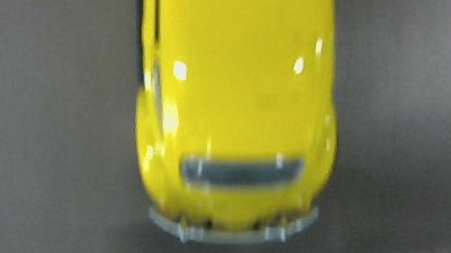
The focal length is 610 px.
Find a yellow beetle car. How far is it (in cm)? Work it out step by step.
Location: (236, 22)
Edge pixels: (139, 15), (334, 15)
Apparent size = 334 − 139 = 195 px
Physical size ≈ 4.3 cm
Depth = focal length × physical size / apparent size = 610 × 4.3 / 195 = 13.5 cm
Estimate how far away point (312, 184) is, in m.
0.136
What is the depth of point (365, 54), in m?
0.160
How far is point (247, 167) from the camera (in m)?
0.130
